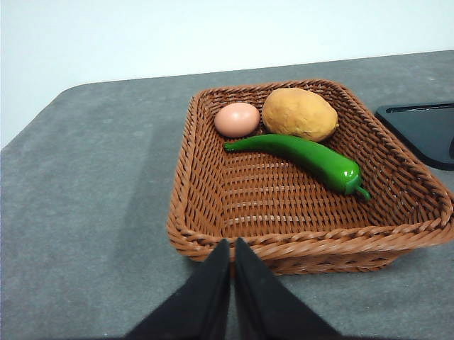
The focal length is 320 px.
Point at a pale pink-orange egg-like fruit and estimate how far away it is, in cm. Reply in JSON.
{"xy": [237, 119], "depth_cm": 39.6}
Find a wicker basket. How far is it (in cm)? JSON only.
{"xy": [192, 213], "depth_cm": 24.0}
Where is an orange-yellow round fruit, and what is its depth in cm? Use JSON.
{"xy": [299, 114], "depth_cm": 36.1}
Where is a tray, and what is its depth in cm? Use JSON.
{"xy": [425, 130], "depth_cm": 42.1}
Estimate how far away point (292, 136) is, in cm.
35.8
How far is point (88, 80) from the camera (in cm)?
68.7
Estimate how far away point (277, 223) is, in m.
0.286
